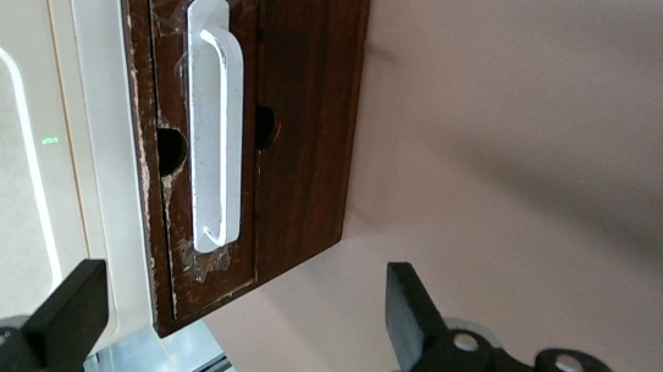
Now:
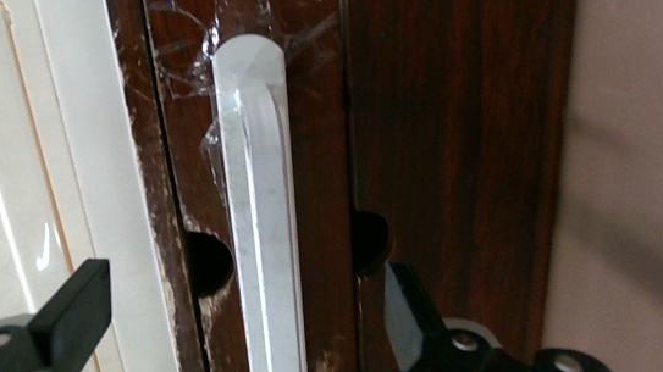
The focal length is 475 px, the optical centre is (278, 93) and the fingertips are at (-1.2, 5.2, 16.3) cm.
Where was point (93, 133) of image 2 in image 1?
[99, 63]
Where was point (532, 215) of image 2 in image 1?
[348, 103]
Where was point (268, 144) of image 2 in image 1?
[236, 61]
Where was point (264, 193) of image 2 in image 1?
[232, 91]
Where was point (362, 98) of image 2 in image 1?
[268, 34]
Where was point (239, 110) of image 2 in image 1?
[213, 42]
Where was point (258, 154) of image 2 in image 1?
[230, 67]
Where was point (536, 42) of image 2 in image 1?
[354, 2]
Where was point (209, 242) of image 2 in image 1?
[172, 135]
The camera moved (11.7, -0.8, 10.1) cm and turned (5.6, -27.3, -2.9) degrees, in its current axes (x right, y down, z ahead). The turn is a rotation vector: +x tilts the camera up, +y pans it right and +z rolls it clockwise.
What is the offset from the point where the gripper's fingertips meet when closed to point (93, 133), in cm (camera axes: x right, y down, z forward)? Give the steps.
Same point in image 1: (99, 63)
Lens distortion: small
Without the rotation = (99, 63) rotated by (-5.6, 27.3, 2.9) degrees = (334, 108)
Parallax in x = 334 - 93 = 241 px
Pixels from centre = 334 - 278 = 56 px
Depth = (focal length * move right - pixels from centre * move ahead) / parallax = (475 * 11.7 - 56 * 10.1) / 241 = (5557.5 - 565.6) / 241 = 4991.9 / 241 = 20.7 cm
Right of the camera = (x - centre x) * depth / focal length = (93 - 278) * 20.7 / 475 = -8.1 cm
Down from the camera = (y - centre y) * depth / focal length = (133 - 93) * 20.7 / 475 = 1.7 cm
Offset = (right, down, depth) - fingertips = (-8.1, 1.7, 20.7) - (-1.2, 5.2, 16.3) = (-6.9, -3.5, 4.4) cm
Would closing now pinch that exact spot? no
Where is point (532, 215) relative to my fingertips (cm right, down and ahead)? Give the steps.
Same point in image 1: (348, 103)
Lens distortion: small
Without the rotation = (348, 103) rotated by (-5.6, 27.3, 2.9) degrees = (619, 169)
Parallax in x = 619 - 532 = 87 px
Pixels from centre = 619 - 278 = 341 px
Depth = (focal length * move right - pixels from centre * move ahead) / parallax = (475 * 11.7 - 341 * 10.1) / 87 = (5557.5 - 3444.1) / 87 = 2113.4 / 87 = 24.3 cm
Right of the camera ~ 13.1 cm
Down from the camera ~ 6.3 cm
Offset = (right, down, depth) - fingertips = (13.1, 6.3, 24.3) - (-1.2, 5.2, 16.3) = (14.3, 1.1, 8.0) cm
Would closing now pinch that exact spot? no
